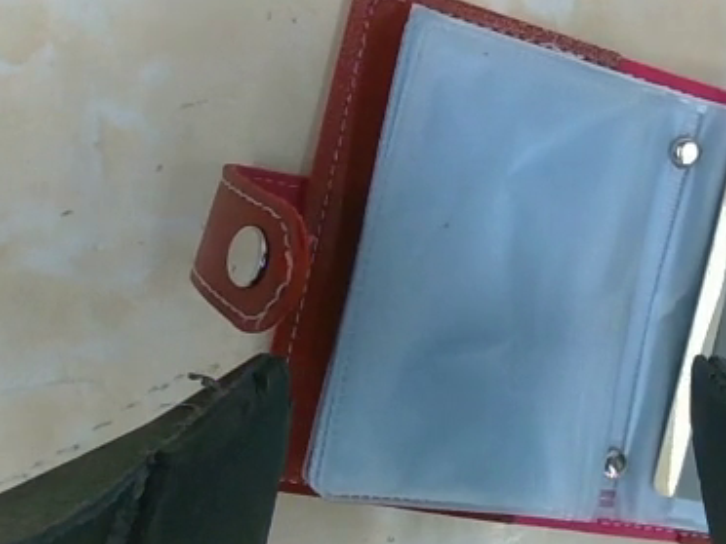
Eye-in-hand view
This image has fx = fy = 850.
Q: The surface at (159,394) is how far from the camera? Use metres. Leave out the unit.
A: 0.170
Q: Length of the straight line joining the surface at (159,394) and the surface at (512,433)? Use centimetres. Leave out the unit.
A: 7.0
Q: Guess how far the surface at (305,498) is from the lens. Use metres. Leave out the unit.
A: 0.176
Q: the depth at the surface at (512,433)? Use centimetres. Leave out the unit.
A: 17.2
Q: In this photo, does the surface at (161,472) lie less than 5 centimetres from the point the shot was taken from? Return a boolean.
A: false
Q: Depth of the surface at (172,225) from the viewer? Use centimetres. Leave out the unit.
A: 16.8
